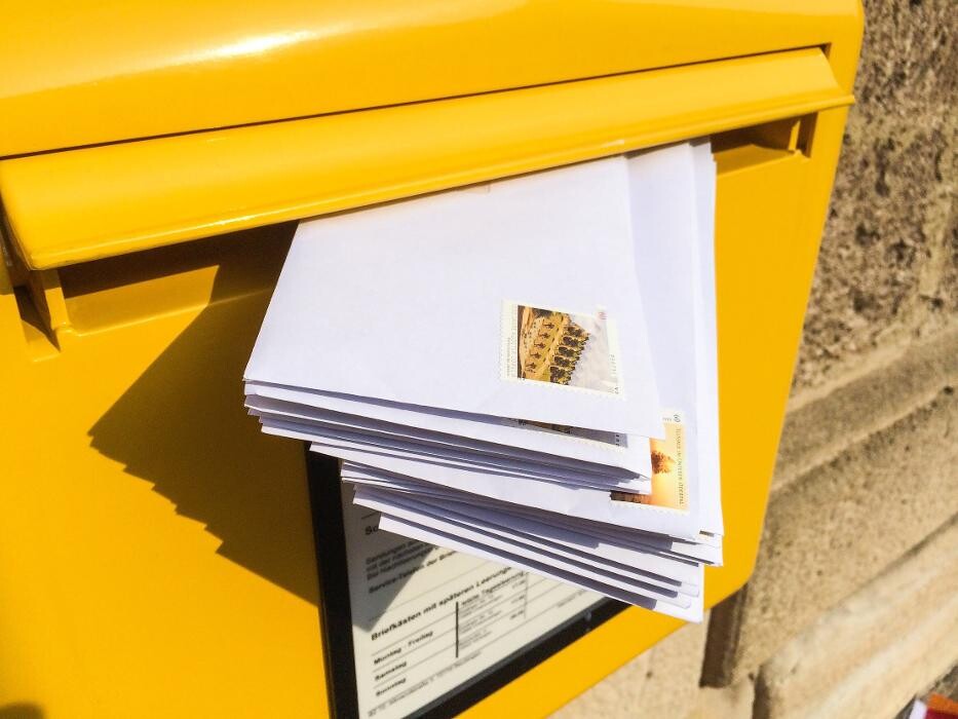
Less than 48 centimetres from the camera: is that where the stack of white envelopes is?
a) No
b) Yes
b)
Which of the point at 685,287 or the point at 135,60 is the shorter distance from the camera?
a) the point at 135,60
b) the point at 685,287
a)
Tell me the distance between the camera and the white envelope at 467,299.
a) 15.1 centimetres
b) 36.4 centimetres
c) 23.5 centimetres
b)
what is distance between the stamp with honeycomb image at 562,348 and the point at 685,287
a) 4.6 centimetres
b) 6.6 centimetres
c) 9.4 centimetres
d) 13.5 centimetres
b)
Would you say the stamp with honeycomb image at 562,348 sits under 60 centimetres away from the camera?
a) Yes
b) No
a)
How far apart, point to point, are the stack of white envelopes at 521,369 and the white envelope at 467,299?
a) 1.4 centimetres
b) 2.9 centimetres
b)
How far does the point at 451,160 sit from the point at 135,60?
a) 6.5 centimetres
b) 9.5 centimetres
b)
